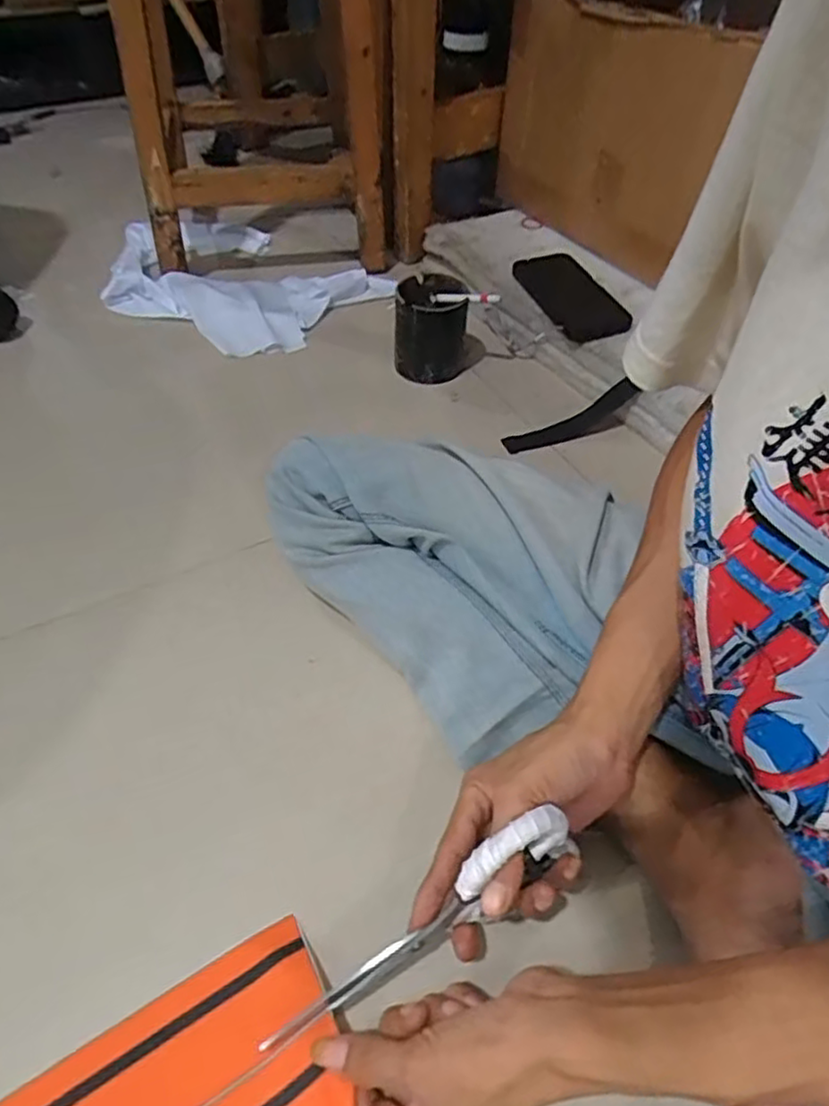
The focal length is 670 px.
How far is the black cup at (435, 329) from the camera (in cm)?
78.4
